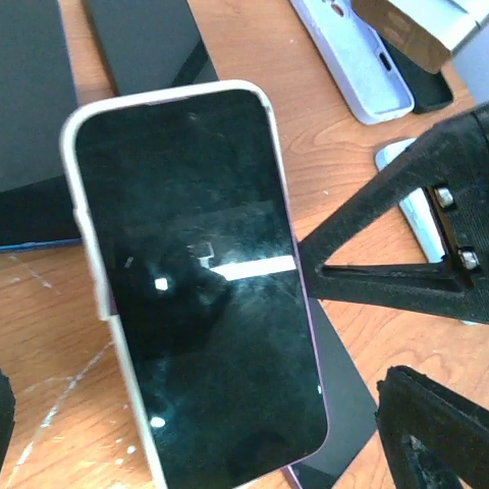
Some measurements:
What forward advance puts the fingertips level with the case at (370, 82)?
Measured along the approach axis, the fingertips are short of the case at (370, 82) by 30.3 centimeters.

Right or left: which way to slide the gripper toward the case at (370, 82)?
With the gripper as reference, the case at (370, 82) sits to the right.

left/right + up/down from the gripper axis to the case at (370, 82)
To line the gripper up with the case at (370, 82) in its own frame, it should move 15.3 centimeters to the right and 5.7 centimeters up.

